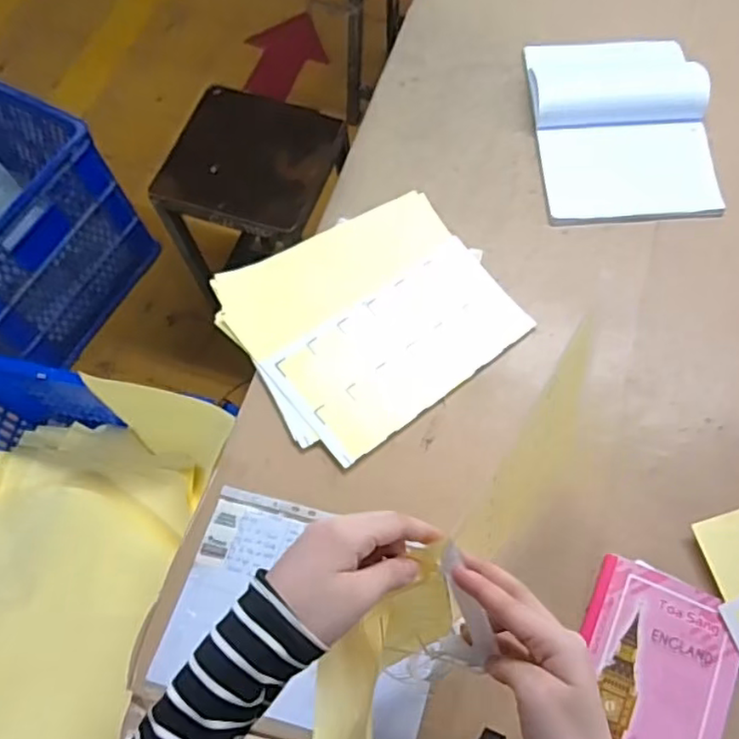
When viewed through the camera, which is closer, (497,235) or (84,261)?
(497,235)

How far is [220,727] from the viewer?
336 millimetres

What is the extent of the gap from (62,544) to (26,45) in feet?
5.573

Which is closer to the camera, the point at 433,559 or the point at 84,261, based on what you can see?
the point at 433,559

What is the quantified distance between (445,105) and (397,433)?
0.513m

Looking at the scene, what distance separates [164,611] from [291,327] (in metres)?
0.366

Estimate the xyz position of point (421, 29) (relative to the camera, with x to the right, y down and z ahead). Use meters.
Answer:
(0.089, -0.520, 1.059)

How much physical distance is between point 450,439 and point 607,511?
204 mm

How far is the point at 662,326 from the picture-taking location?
0.807m

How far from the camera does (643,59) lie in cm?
98.3

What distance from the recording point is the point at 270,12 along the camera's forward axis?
2083 mm

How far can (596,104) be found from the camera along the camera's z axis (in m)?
0.953

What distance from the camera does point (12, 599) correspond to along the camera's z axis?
0.886 metres

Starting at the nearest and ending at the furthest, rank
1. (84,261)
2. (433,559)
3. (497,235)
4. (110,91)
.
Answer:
(433,559) < (497,235) < (84,261) < (110,91)

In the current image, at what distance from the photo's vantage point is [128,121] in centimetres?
187.6

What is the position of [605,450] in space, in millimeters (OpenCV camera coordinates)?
(280, 96, 721)

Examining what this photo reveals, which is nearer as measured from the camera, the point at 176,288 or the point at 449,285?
the point at 449,285

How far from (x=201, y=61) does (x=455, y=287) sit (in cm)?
135.1

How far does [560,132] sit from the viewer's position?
94.2 cm

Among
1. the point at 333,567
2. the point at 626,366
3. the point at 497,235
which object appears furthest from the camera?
the point at 497,235

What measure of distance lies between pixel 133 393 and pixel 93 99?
4.049 ft

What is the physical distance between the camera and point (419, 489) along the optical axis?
0.759 m

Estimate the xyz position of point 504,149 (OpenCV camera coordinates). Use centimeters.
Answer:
(20.3, -31.6, 96.1)
